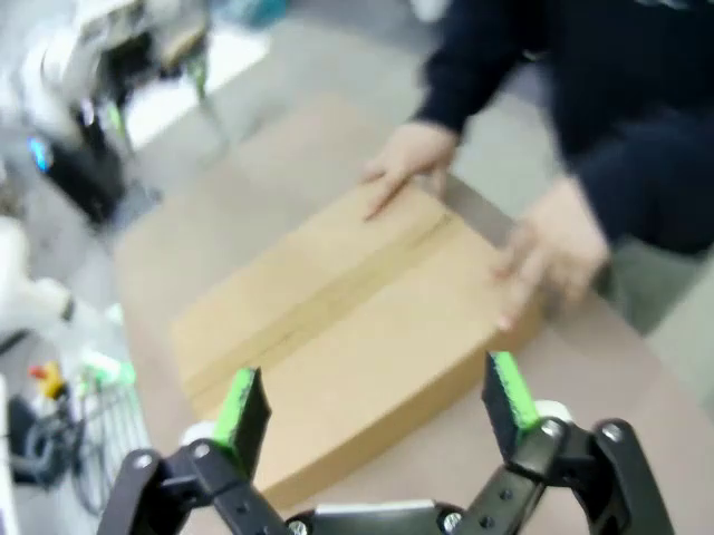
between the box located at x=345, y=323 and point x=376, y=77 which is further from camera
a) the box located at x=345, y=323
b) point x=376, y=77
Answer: b
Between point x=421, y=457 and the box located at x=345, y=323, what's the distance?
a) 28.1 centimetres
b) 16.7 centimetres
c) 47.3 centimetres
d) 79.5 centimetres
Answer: b
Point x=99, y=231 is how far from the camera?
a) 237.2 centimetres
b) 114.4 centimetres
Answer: a
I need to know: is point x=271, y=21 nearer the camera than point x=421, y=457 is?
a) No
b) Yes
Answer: a
